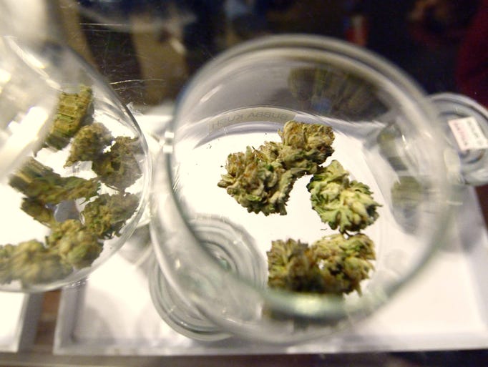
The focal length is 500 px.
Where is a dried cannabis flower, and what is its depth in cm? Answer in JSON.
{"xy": [276, 167], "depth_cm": 15.3}
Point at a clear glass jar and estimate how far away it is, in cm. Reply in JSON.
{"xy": [243, 239], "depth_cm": 16.7}
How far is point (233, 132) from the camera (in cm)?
18.1
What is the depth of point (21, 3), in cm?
19.7
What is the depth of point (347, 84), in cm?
16.8
